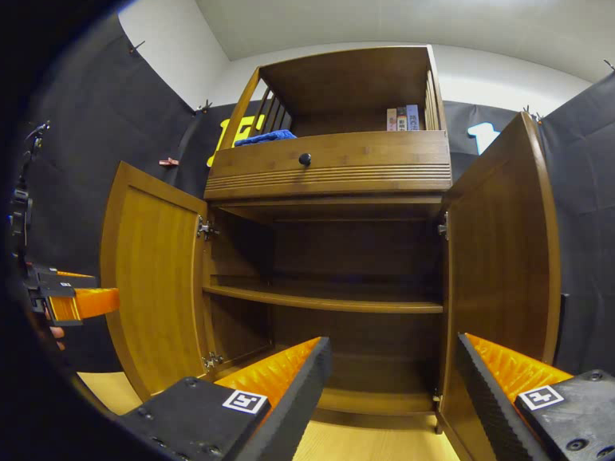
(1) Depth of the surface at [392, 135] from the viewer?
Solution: 48.2 centimetres
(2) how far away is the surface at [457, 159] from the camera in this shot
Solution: 98.4 centimetres
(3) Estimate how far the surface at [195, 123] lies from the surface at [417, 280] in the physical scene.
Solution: 145.0 centimetres
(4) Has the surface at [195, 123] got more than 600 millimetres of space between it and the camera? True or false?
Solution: true
